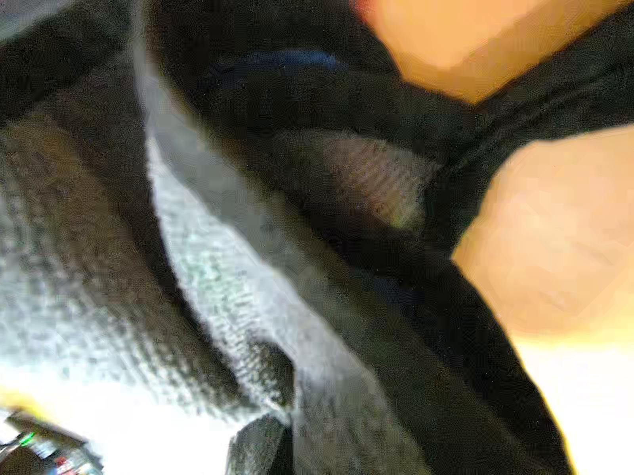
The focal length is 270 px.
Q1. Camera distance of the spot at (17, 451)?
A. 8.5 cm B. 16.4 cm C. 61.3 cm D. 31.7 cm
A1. D. 31.7 cm

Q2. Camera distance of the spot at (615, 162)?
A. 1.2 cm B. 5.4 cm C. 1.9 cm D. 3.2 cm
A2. B. 5.4 cm

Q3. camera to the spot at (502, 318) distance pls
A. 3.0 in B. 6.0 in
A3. A. 3.0 in

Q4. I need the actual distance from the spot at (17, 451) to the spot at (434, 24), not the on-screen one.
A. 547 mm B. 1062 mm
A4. A. 547 mm

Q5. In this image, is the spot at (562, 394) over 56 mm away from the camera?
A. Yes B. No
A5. A. Yes

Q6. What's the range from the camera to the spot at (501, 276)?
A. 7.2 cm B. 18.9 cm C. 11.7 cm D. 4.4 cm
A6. A. 7.2 cm

